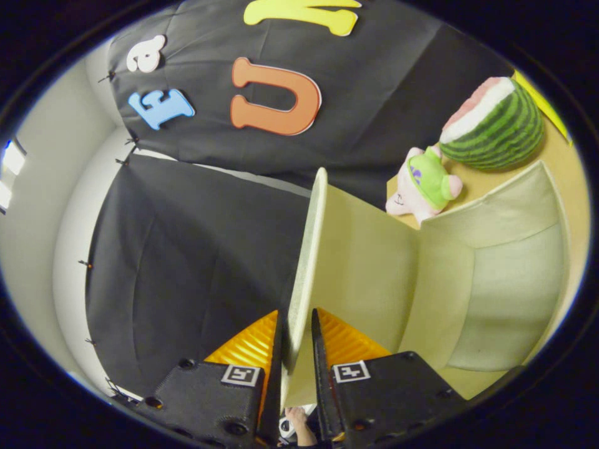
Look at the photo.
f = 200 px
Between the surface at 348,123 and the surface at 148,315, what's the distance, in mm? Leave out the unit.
1104
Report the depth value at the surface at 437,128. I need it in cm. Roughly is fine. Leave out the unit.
43
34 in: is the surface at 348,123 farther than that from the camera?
no
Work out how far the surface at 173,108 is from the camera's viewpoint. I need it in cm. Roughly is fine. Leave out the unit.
57
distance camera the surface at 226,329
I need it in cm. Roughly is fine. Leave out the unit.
64
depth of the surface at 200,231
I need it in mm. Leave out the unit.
767
